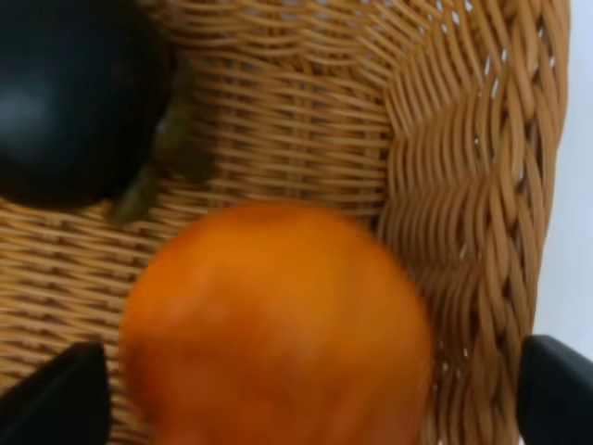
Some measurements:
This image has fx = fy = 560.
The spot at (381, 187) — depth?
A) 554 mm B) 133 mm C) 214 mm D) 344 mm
C) 214 mm
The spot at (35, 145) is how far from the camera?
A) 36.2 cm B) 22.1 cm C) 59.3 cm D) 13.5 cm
D) 13.5 cm
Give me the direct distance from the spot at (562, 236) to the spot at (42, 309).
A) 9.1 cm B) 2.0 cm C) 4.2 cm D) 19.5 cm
D) 19.5 cm
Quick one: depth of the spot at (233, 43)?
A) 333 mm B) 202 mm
B) 202 mm
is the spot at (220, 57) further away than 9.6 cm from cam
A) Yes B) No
A) Yes
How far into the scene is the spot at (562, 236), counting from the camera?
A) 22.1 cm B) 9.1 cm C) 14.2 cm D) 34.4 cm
A) 22.1 cm
